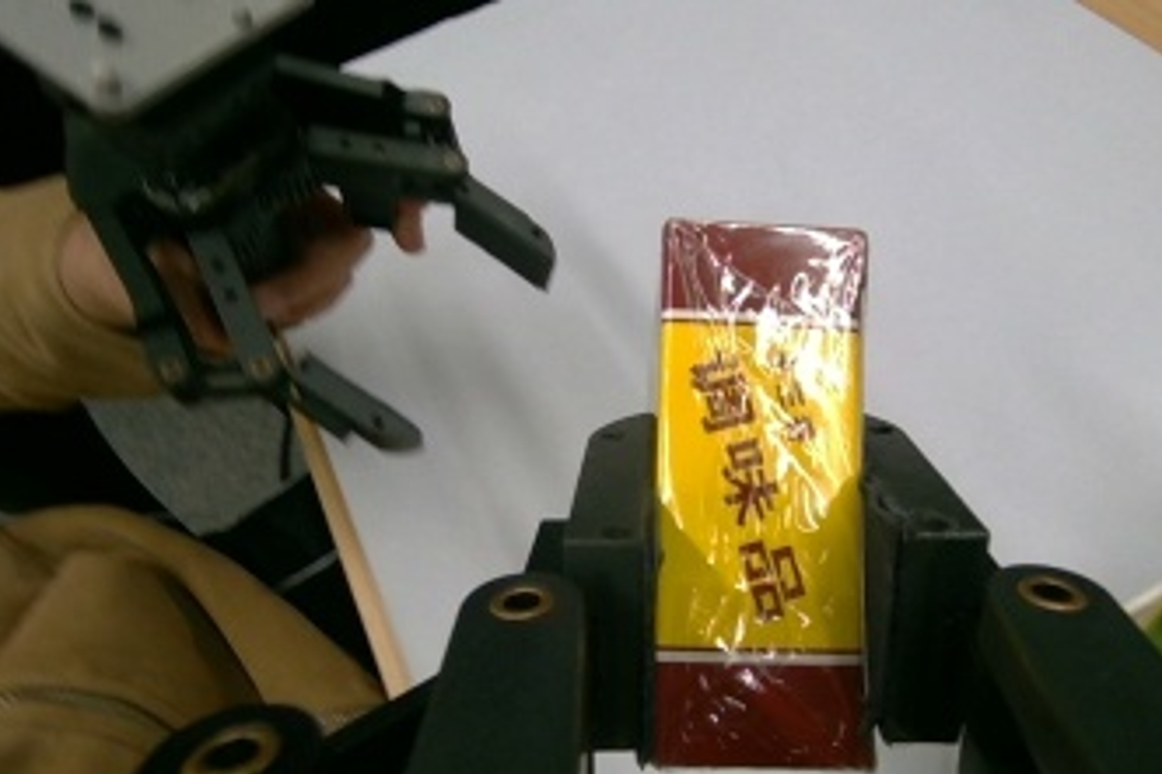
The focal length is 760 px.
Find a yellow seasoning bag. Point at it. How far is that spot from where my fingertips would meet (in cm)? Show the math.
Where the fingertips would meet: pixel (734, 464), depth ≈ 11.2 cm
Yellow seasoning bag: pixel (761, 625), depth ≈ 8.6 cm
Forward = object depth - fingertip depth = 8.6 - 11.2 = -2.6 cm
Right of the fingertips ≈ 0.1 cm
Down from the fingertips ≈ 1.7 cm
Total distance = √(forward² + right² + down²) = √((-2.6)² + 0.1² + 1.7²) = 3.1 cm
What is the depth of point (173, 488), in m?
1.197
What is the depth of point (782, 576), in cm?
8.7
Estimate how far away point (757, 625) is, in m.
0.086
